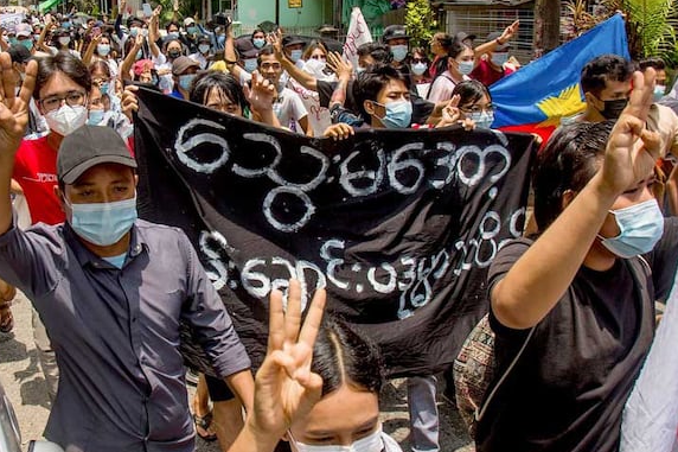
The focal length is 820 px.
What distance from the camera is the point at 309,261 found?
3717 mm

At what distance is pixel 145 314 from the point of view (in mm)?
2217

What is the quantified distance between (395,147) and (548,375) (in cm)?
204

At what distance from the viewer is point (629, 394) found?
2.10 metres

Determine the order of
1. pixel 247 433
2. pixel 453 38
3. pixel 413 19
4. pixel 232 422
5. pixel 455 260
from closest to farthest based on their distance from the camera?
pixel 247 433 → pixel 232 422 → pixel 455 260 → pixel 453 38 → pixel 413 19

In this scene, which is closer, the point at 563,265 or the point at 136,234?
the point at 563,265

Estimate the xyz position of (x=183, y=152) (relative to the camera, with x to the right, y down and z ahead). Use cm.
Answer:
(-68, -32, 355)

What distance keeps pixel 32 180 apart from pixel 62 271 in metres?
1.72

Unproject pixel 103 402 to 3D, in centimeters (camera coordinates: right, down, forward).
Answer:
(-64, 48, 220)

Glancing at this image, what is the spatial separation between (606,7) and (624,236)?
9728mm

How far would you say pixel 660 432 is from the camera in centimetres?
206

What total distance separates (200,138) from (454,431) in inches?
78.2

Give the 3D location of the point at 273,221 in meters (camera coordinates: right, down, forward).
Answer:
(-0.29, -0.02, 3.67)

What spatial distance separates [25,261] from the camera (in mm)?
2101

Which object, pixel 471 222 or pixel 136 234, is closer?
pixel 136 234

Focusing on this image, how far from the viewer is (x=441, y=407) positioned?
453cm

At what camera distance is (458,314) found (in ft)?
12.8

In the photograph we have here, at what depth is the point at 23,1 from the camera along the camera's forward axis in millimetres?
77805

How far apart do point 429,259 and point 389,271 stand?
0.21 meters

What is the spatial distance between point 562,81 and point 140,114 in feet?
12.3

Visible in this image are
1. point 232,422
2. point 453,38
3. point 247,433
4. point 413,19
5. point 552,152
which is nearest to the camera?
point 247,433

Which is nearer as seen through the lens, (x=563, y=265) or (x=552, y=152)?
(x=563, y=265)

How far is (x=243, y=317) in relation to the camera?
3560 millimetres
